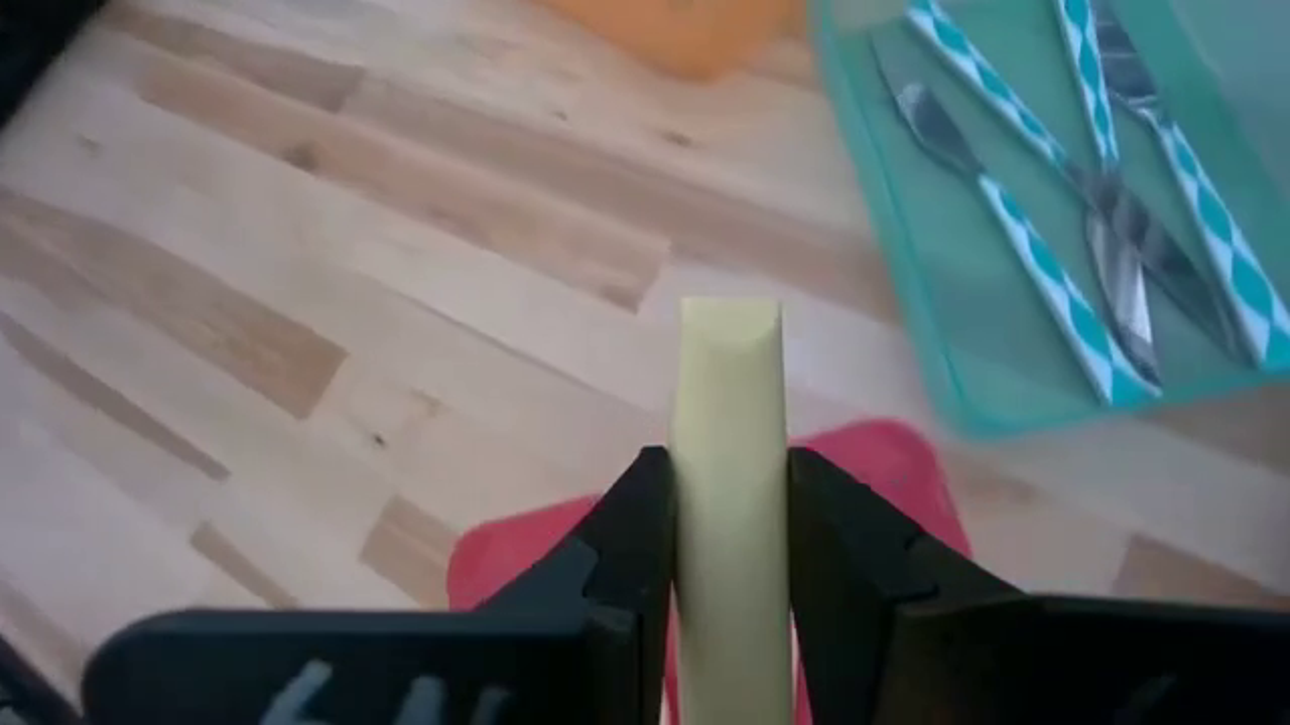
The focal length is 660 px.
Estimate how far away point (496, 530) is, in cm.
27.2
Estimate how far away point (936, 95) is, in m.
0.343
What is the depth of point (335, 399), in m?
0.370
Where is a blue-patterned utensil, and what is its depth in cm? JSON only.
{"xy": [1121, 385], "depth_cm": 28.1}
